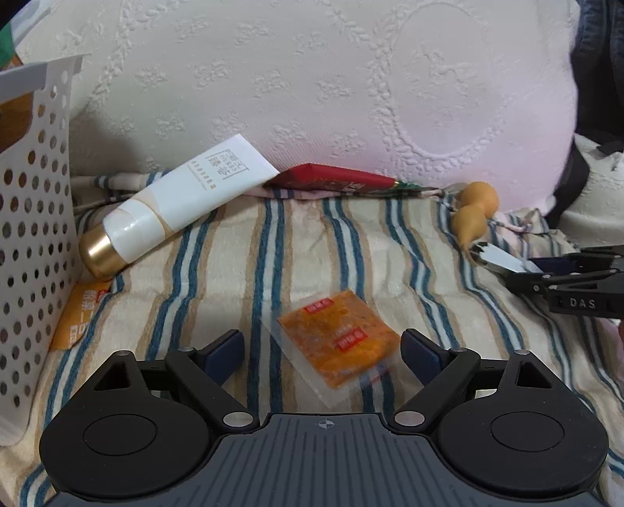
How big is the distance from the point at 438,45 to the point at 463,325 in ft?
0.854

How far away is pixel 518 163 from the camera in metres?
0.287

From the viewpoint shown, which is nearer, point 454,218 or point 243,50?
point 243,50

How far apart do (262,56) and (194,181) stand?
0.402ft

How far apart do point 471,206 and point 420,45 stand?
169 millimetres

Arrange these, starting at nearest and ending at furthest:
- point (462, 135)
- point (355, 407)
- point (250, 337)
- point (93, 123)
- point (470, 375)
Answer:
point (470, 375), point (355, 407), point (250, 337), point (93, 123), point (462, 135)

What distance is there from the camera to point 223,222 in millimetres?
225

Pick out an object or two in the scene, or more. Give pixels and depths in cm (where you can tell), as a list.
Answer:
- basket (35, 218)
- striped towel (351, 242): 22.7 cm
- tube (175, 203): 18.3 cm

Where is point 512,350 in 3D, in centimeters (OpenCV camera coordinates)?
(14.0, 6.3, 17.6)

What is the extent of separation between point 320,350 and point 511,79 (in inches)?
13.70

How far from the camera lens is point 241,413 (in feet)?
0.202

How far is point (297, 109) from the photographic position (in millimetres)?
228

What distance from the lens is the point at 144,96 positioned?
0.190 m

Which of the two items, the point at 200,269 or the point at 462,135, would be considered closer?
the point at 200,269

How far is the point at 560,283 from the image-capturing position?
0.172m

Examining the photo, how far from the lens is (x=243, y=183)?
20.4 centimetres

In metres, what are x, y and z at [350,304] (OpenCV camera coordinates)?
(0.018, 0.026, 0.193)

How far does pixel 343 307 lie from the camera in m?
0.190
